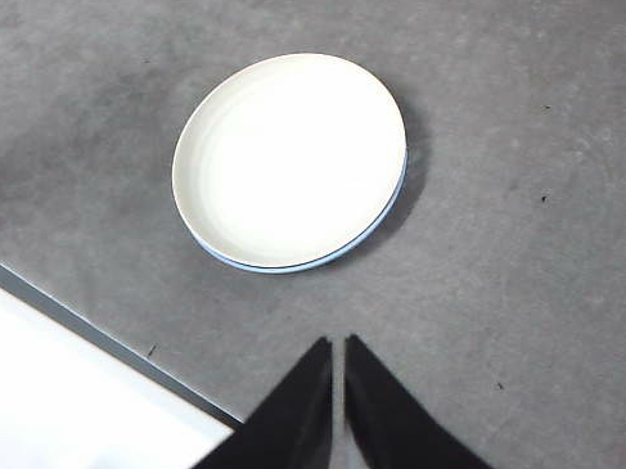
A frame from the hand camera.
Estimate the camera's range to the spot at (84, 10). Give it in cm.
69.5 centimeters
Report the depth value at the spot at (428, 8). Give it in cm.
55.5 centimeters
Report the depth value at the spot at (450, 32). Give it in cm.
53.4 centimeters
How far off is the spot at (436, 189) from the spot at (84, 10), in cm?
49.3 centimeters
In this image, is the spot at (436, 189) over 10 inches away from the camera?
yes
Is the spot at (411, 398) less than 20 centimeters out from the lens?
yes
